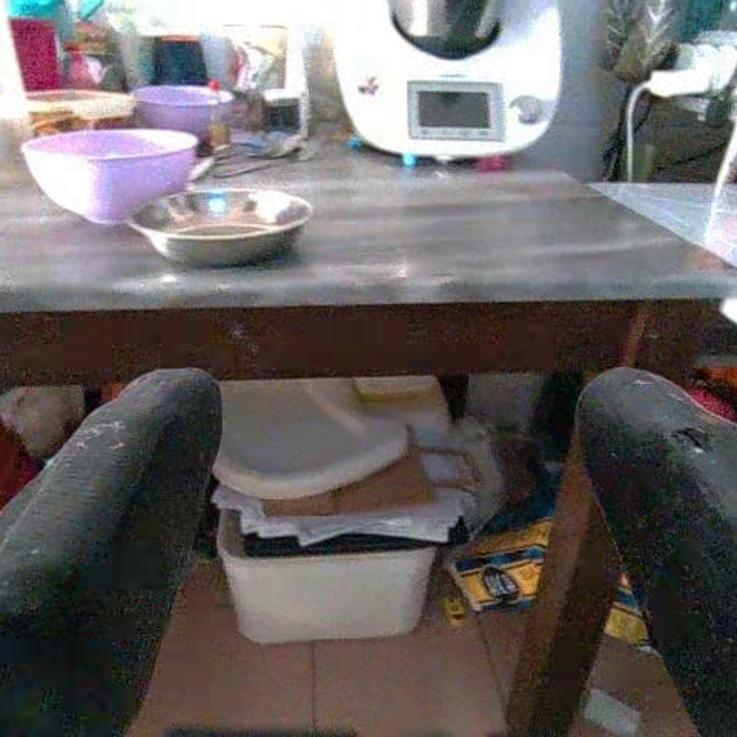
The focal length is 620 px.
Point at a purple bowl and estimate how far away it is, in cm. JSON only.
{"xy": [100, 175], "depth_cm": 49.2}
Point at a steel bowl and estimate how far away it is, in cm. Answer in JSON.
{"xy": [206, 223], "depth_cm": 51.2}
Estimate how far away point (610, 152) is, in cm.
105.9
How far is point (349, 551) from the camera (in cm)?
89.5
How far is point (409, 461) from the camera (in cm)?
98.6
